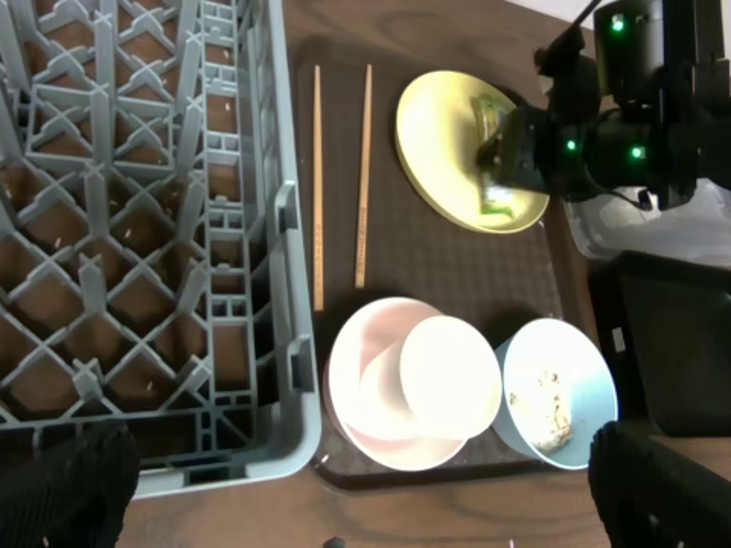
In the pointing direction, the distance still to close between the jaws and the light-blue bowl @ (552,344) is 29.7 cm.
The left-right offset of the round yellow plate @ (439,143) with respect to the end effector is 8.2 cm to the right.
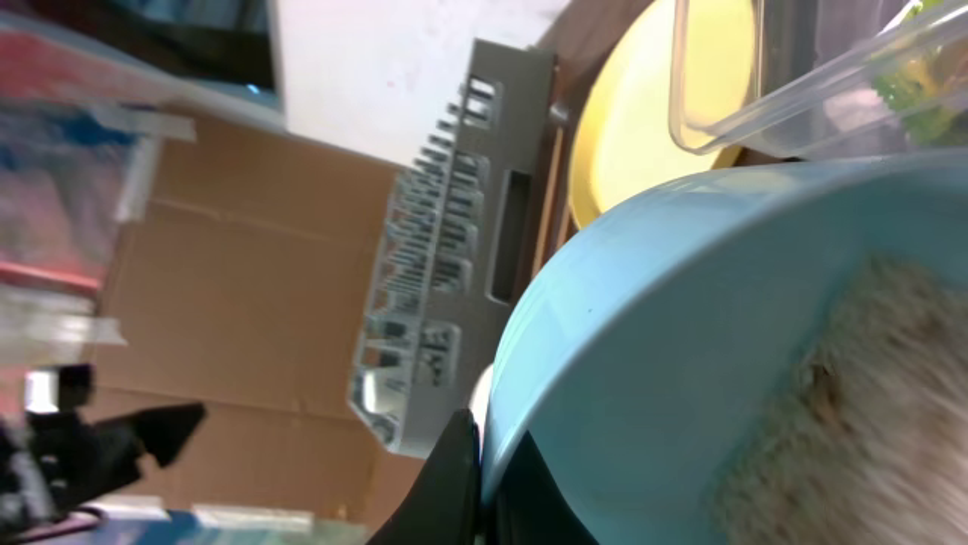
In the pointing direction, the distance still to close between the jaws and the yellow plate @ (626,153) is 30.9 cm.
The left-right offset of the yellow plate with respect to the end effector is 11.1 cm to the right.
